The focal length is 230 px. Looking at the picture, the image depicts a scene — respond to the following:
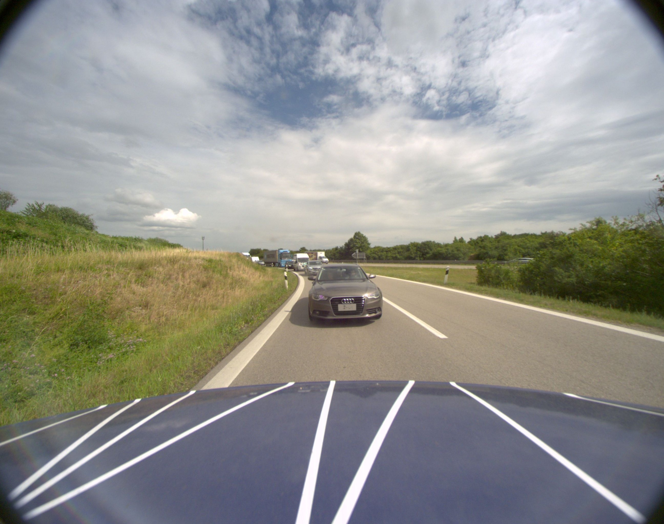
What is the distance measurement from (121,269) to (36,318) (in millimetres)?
5291

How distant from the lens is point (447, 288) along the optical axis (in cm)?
1219

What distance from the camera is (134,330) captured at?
19.8 ft

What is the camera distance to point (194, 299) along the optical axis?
1016 centimetres

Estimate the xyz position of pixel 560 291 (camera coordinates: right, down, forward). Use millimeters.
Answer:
(11638, 1381, 11963)

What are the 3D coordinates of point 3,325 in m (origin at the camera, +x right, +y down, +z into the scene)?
(-6.27, 1.16, 4.44)

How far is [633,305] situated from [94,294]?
18.4m

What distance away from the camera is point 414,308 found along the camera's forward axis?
7692 mm

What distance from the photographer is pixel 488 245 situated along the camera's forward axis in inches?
2351

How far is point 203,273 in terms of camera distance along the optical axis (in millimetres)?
13756

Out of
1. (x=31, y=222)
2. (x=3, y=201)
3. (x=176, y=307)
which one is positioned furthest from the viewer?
(x=3, y=201)

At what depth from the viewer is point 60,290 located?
6.15 meters

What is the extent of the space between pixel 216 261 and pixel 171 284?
25.8ft

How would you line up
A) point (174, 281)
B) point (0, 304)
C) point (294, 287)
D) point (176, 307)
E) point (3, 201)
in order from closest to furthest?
1. point (0, 304)
2. point (176, 307)
3. point (174, 281)
4. point (294, 287)
5. point (3, 201)

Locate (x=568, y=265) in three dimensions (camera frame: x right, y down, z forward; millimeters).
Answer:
(10796, 39, 10720)

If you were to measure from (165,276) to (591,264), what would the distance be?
20922 millimetres

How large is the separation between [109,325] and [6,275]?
11.4 feet

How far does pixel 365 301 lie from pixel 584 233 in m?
14.7

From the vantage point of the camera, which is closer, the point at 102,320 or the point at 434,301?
the point at 102,320

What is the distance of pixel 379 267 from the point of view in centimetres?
4203

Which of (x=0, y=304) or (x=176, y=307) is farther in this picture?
(x=176, y=307)

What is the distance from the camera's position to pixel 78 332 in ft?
15.0

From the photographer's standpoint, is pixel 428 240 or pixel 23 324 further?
pixel 428 240
